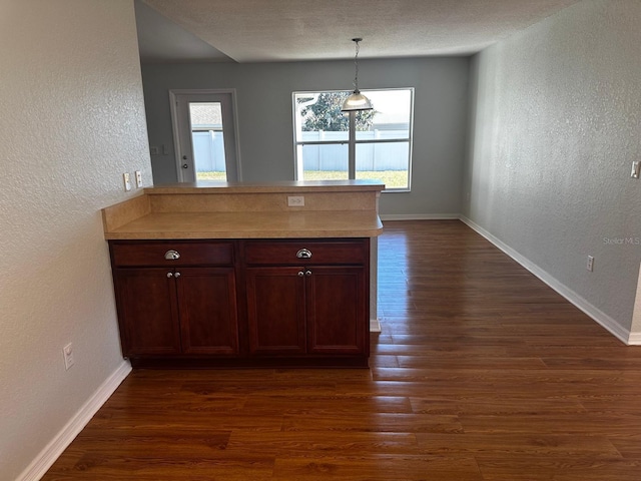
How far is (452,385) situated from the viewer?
2422 mm

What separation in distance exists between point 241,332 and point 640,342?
2519mm

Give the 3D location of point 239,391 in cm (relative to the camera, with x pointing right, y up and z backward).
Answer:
(-44, -82, -240)

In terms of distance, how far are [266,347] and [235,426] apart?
0.51 m

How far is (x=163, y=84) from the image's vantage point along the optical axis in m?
6.60

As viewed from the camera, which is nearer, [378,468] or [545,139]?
[378,468]

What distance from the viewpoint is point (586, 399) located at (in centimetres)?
227

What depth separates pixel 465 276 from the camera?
427cm

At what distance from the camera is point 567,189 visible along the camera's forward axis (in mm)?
3646

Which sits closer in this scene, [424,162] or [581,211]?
[581,211]

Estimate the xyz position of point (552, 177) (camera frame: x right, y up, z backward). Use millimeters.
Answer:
(2065, 557, -3920)

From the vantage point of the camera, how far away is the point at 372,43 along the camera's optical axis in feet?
16.9

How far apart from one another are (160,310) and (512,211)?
3.95 meters

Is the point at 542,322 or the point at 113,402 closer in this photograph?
the point at 113,402

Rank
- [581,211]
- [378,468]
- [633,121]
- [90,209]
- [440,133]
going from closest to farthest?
1. [378,468]
2. [90,209]
3. [633,121]
4. [581,211]
5. [440,133]

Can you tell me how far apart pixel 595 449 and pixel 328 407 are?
47.2 inches

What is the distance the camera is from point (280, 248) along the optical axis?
238cm

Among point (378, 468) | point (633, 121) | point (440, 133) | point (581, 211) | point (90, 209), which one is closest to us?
point (378, 468)

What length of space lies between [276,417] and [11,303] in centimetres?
125

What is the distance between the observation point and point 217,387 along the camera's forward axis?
2.44 meters

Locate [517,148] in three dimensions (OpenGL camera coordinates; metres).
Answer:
(2.11, 0.98, -4.73)

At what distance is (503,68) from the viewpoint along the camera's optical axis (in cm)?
513

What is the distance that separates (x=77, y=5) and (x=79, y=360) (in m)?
1.70
